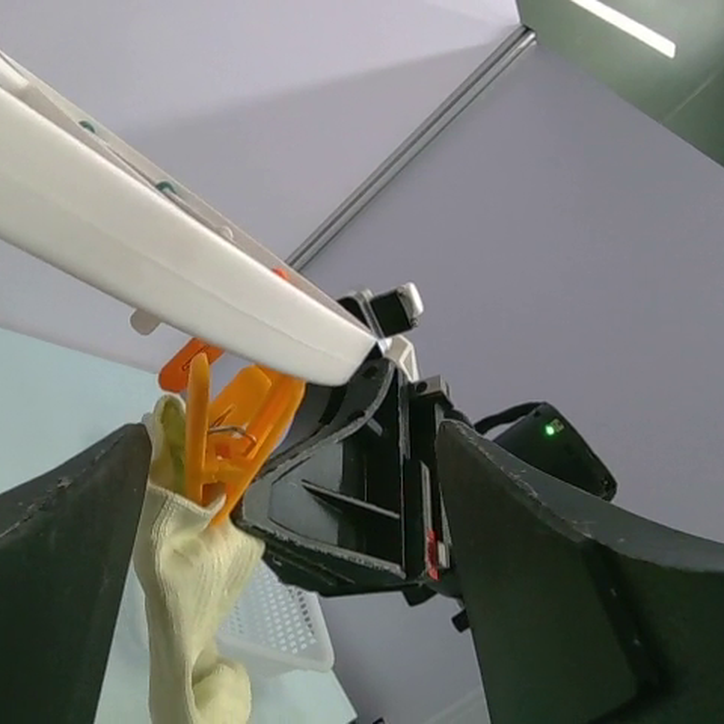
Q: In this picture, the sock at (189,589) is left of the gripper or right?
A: left
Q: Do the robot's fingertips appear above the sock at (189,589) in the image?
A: yes
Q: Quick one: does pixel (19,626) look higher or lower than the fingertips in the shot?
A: lower
